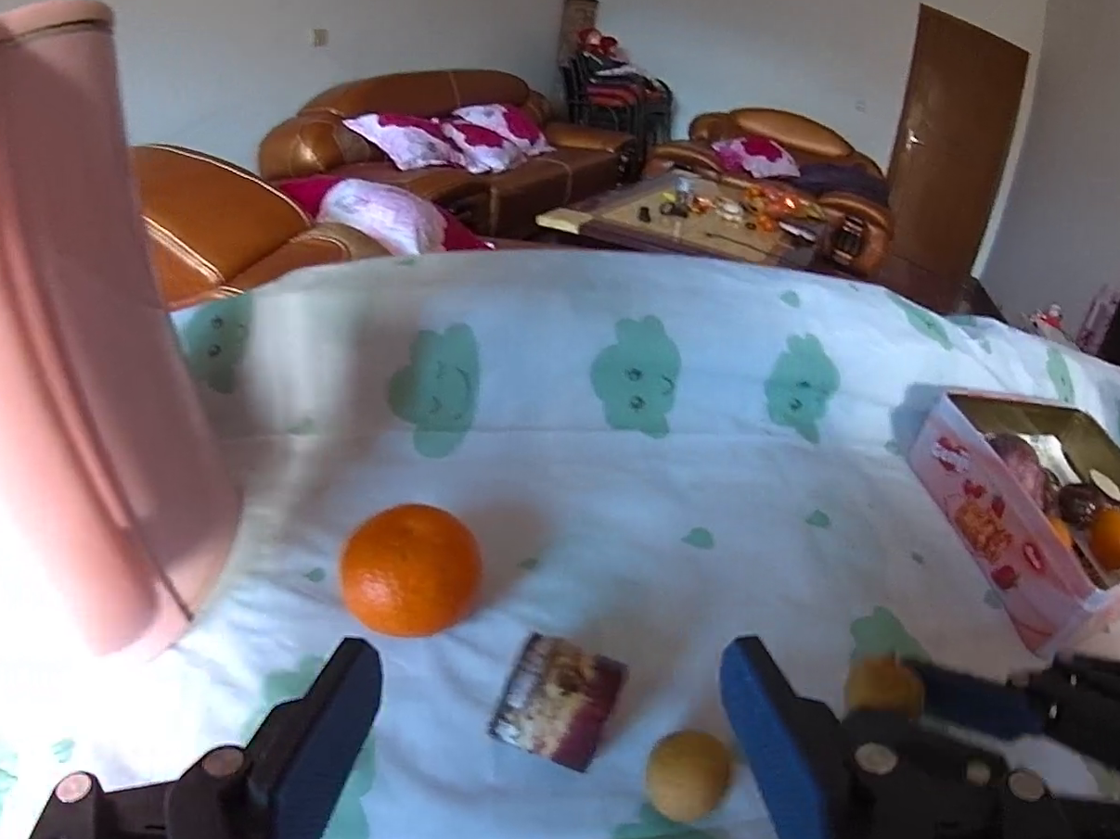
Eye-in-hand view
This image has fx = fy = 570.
**Would the orange at (409, 566) go between two walls 9.1 cm apart? Yes or no?**
Yes

